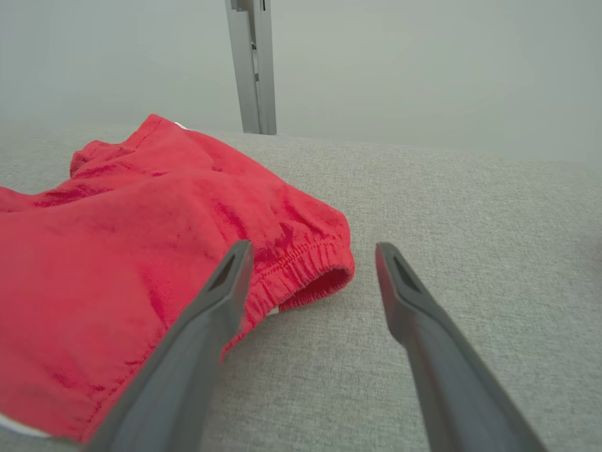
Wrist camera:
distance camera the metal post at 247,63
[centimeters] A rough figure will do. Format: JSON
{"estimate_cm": 59}
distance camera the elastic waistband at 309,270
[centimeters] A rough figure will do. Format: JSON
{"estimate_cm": 15}
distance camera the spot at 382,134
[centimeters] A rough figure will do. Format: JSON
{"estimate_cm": 64}
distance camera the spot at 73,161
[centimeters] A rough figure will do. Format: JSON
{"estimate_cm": 25}
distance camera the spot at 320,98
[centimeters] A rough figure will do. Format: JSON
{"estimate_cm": 61}
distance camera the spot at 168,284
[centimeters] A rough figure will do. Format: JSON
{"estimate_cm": 15}
